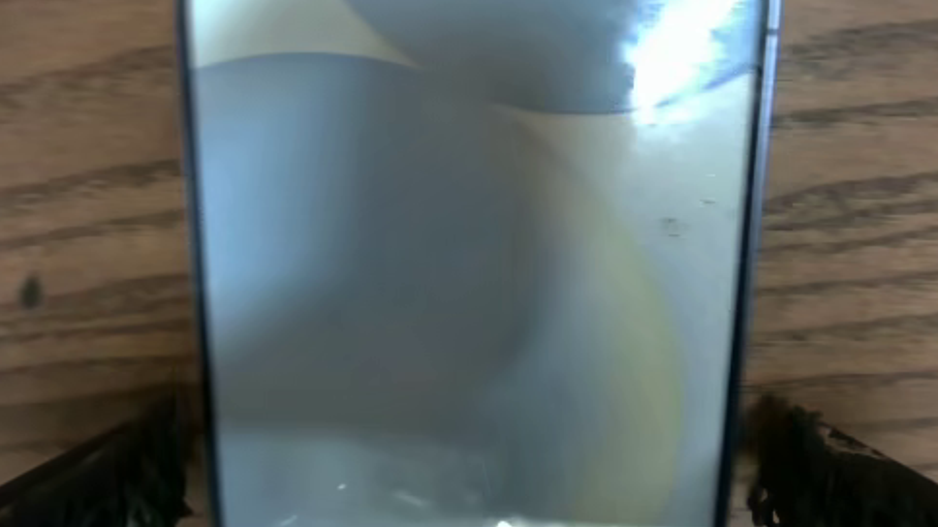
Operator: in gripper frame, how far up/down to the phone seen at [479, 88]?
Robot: 5.1 cm up
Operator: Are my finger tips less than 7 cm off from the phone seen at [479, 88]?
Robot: yes
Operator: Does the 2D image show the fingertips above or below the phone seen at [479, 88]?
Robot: below
